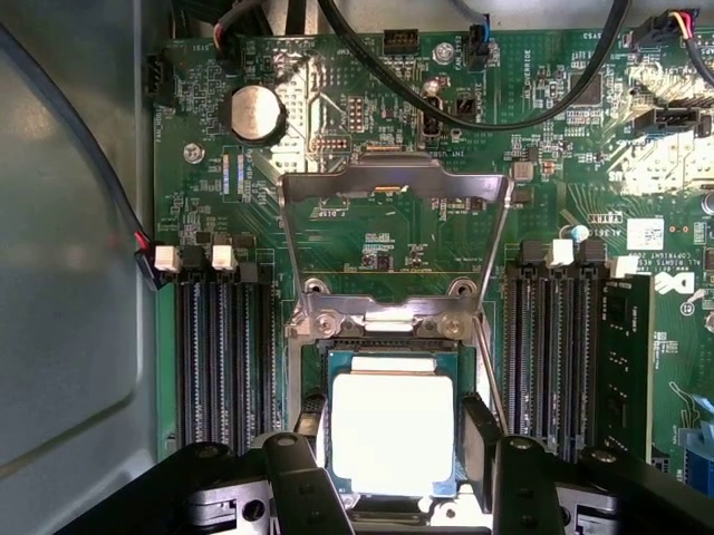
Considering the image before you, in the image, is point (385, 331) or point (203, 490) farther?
point (385, 331)

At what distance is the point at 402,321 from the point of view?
0.16 meters

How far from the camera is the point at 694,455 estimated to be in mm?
159

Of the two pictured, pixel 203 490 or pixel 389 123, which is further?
pixel 389 123

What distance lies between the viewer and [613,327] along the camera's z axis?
0.15 metres

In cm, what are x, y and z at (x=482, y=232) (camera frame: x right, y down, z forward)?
(4.7, -1.5, 16.3)

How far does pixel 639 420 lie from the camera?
13.4 centimetres

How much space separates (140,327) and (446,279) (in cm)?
11.6

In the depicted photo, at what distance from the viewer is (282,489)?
0.08 meters

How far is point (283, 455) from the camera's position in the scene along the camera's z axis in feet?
0.31

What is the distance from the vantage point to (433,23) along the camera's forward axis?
0.573 feet

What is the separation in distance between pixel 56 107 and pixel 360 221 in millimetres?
100

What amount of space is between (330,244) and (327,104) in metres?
0.05

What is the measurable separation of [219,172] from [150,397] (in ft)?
0.30

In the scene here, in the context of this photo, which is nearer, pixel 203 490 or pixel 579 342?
pixel 203 490

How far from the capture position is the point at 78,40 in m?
0.13

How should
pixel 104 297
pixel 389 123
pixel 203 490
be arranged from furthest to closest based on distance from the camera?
pixel 389 123 > pixel 104 297 > pixel 203 490

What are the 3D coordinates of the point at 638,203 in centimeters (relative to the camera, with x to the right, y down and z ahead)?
(10.4, -2.5, 16.0)

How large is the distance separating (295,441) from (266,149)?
0.11m

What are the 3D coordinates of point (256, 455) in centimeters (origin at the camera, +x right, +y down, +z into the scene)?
(-2.3, 4.2, 10.1)

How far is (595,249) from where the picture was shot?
143 mm

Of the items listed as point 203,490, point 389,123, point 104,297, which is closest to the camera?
point 203,490

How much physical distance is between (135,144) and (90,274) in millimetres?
53
